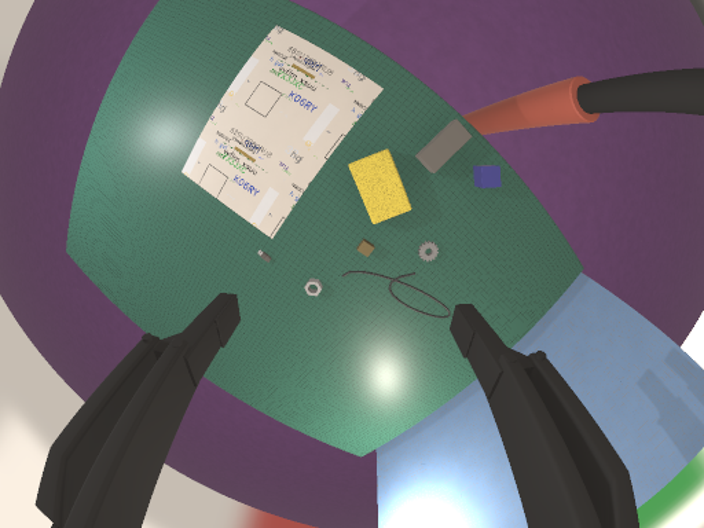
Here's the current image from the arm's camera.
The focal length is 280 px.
From the camera, how far is the cube near (487, 176)? about 0.361 m
Determine whether the sponge near (380, 186) is positioned farther from the camera than the nut near (311, 290). Yes or no? no
Let me know the depth of the block near (365, 248). about 0.426 m
Measure the straight-line distance from the sponge near (380, 186) to the block near (365, 248). about 0.100 m
Can you tell how far the spot at (363, 224) is from the camera? about 0.429 m
What's the camera's distance to the gear near (428, 246)? about 0.429 m
How far is the gear near (428, 246) from the nut near (311, 290)? about 0.209 m
Depth order question: does the spot at (414, 176) come after the spot at (343, 272) going away from the camera? Yes or no? no
